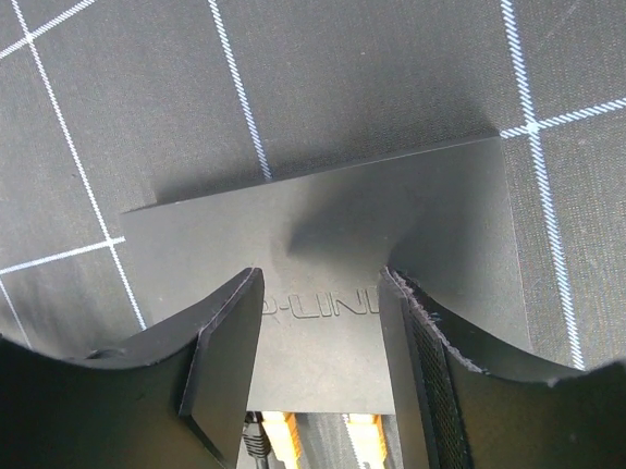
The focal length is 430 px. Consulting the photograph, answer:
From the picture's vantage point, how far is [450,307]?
14.7 centimetres

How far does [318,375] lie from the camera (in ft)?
0.574

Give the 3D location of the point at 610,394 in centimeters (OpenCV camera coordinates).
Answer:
(2.5, 1.4, 3.5)

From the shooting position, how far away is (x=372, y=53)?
15.4 centimetres

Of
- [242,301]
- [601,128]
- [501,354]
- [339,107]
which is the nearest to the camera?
[501,354]

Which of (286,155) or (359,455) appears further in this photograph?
(359,455)

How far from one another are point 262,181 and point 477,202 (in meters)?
0.089

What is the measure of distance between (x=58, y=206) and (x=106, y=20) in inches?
4.10

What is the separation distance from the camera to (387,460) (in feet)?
0.680

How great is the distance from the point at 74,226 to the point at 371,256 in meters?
0.175

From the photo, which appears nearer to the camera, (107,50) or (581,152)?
(581,152)

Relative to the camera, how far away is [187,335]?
0.280ft

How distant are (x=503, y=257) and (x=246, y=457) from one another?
0.616 ft

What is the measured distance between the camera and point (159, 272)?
0.643ft

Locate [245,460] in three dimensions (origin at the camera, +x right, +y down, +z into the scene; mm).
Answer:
(-38, 128, 243)

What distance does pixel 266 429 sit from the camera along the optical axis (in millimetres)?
211

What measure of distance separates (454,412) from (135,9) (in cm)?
19.9

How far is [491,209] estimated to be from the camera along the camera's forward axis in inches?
5.23

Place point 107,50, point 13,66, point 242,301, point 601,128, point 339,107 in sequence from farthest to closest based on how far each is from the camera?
point 13,66
point 107,50
point 339,107
point 601,128
point 242,301

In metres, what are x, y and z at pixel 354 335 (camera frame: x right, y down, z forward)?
(0.016, 0.039, 0.163)

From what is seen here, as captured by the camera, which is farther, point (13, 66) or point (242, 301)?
point (13, 66)

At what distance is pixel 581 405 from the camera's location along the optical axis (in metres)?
0.039

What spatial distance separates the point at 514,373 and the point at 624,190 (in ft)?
0.370
